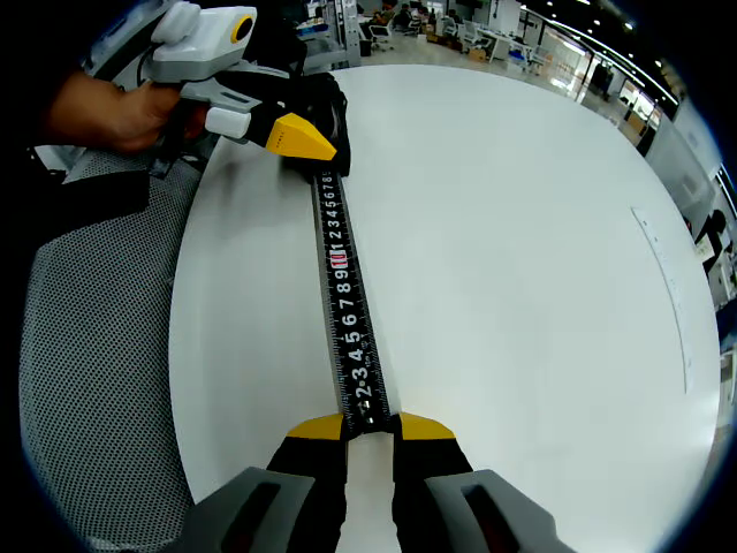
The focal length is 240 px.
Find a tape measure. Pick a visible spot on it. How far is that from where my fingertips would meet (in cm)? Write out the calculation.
Where the fingertips would meet: pixel (379, 404), depth ≈ 12.5 cm
Tape measure: pixel (357, 365), depth ≈ 11.6 cm
Forward = object depth - fingertip depth = 11.6 - 12.5 = -0.9 cm
Right of the fingertips ≈ -1.1 cm
Down from the fingertips ≈ -2.6 cm
Total distance = sqrt(forward^2 + right^2 + down^2) = sqrt((-0.9)^2 + (-1.1)^2 + (-2.6)^2) = 3.0 cm
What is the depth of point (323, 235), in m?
0.145
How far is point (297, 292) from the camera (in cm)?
15.6
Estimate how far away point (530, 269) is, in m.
0.156
